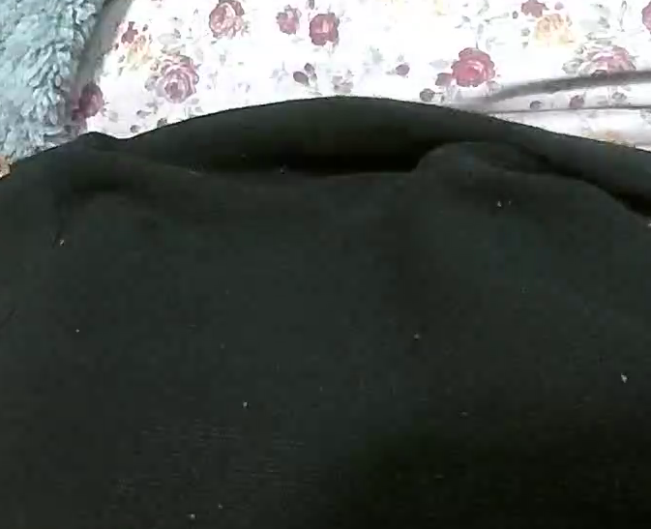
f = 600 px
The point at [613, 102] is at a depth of 307mm.
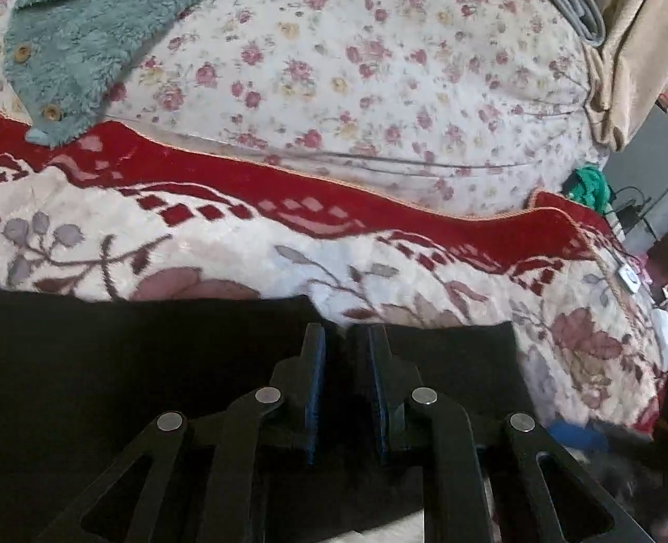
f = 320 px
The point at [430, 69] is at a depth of 414mm.
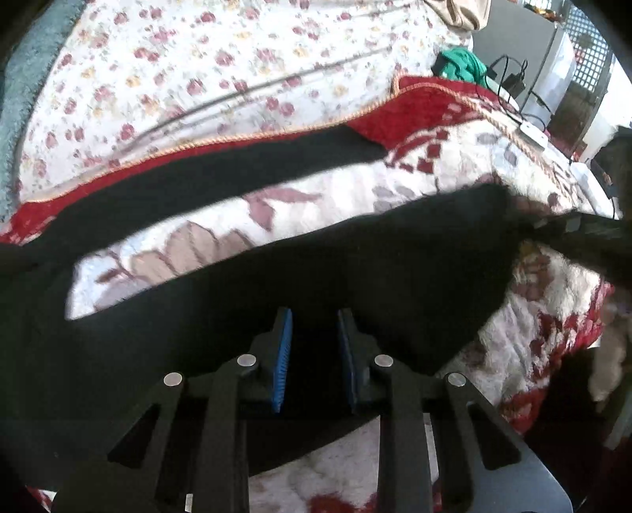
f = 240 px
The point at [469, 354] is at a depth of 144mm.
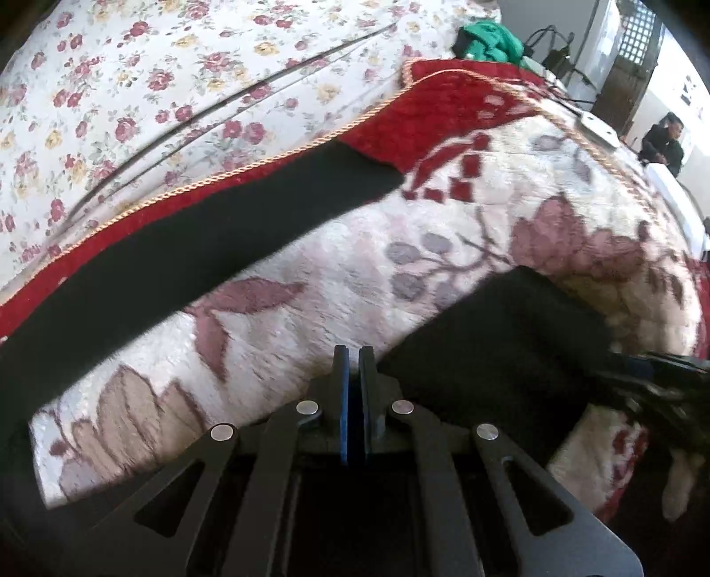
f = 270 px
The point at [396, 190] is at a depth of 250mm.
